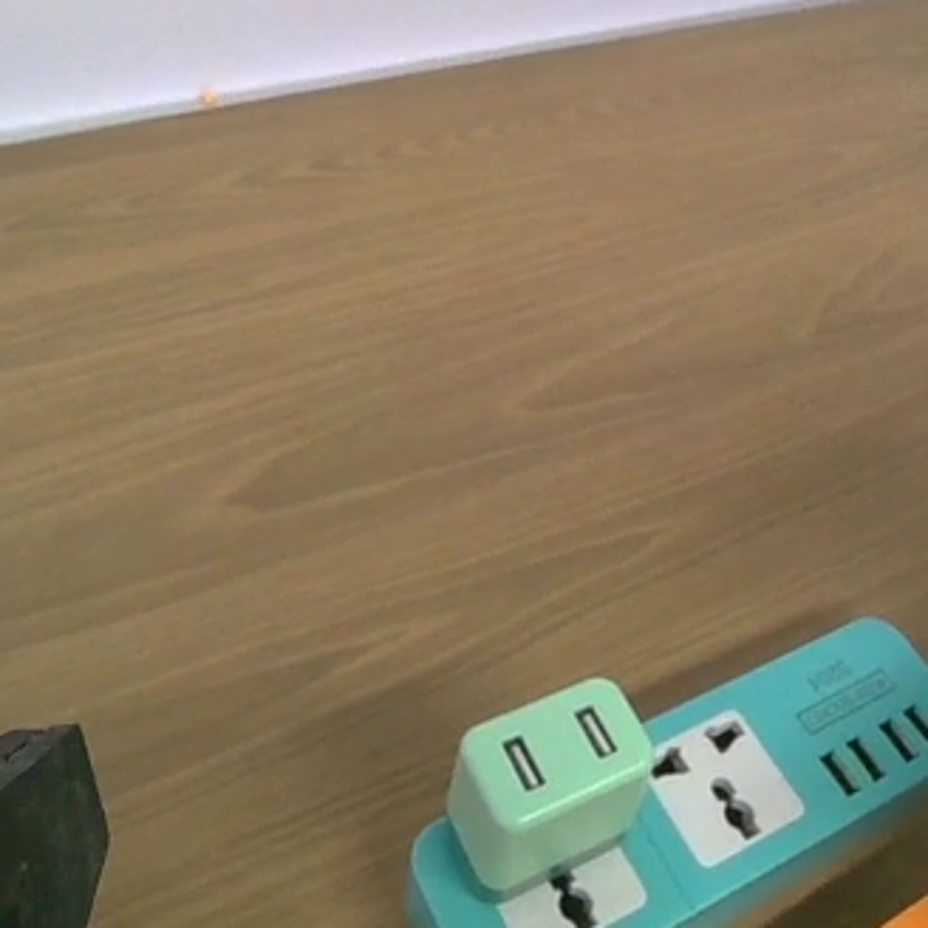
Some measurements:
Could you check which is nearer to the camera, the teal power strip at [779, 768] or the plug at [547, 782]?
The plug is closer.
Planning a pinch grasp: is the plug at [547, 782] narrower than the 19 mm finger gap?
no
